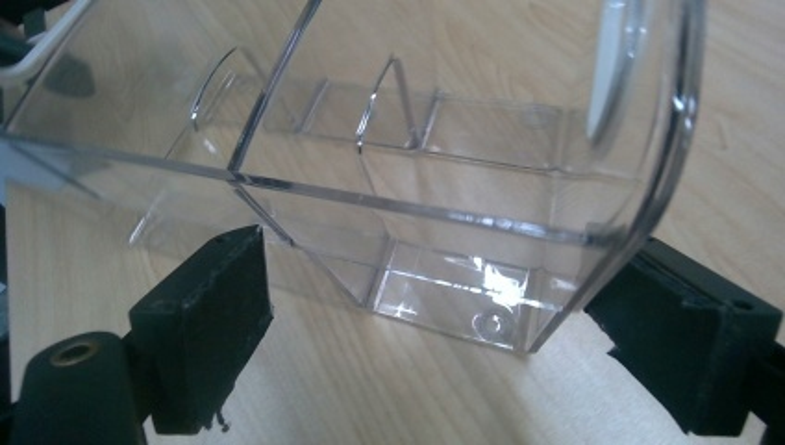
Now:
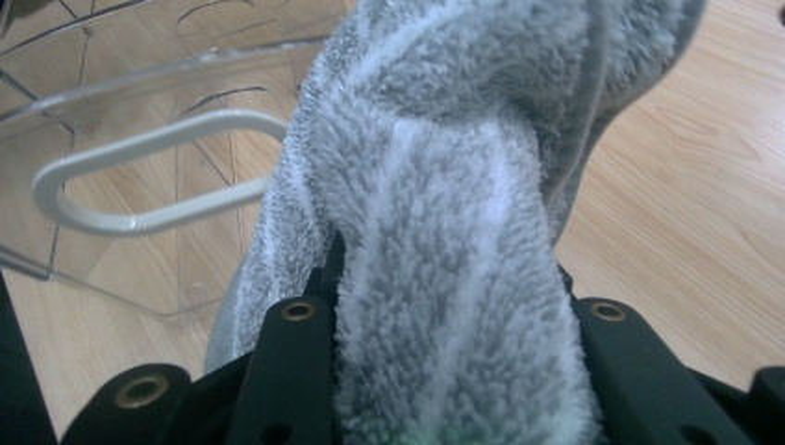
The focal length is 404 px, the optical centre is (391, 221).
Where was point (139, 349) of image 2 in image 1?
hidden
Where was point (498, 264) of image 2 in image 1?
out of view
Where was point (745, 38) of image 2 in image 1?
out of view
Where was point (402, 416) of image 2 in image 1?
out of view
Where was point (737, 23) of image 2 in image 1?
out of view
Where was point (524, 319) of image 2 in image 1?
out of view
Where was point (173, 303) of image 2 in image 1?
hidden
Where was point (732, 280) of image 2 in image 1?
out of view
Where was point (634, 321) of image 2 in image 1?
on the gripper
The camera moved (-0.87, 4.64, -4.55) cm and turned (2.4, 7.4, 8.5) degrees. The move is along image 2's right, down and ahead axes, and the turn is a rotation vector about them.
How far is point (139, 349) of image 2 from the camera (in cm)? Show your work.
Match in image 1: hidden, so can't triangulate
Depth ≈ 22.4 cm
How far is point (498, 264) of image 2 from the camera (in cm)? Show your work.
Match in image 1: out of view, so can't triangulate
Depth ≈ 6.7 cm
